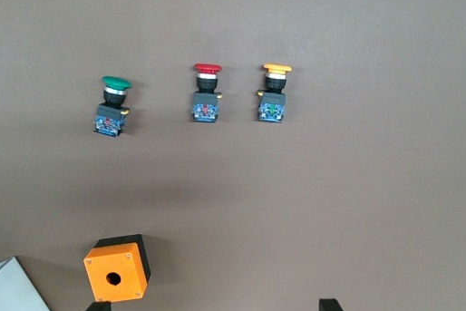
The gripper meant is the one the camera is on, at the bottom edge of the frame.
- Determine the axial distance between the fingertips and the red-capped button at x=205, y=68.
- Approx. 32.1 centimeters
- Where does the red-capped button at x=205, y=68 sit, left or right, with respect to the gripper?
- Left
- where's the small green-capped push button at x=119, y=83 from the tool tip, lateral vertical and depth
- Left: 14.5 centimeters, up: 14.9 centimeters, forward: 32.1 centimeters
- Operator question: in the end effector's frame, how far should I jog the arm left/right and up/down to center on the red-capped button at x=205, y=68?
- Left: 3.0 centimeters, up: 16.9 centimeters
